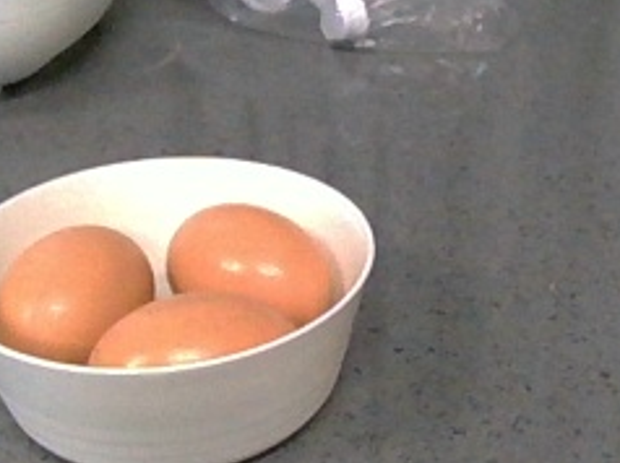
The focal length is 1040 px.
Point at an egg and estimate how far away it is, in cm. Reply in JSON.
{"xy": [233, 248], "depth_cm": 30.7}
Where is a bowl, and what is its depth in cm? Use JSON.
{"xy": [188, 417], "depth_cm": 25.8}
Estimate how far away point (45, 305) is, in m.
0.28
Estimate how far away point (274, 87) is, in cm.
53.8
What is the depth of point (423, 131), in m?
0.49
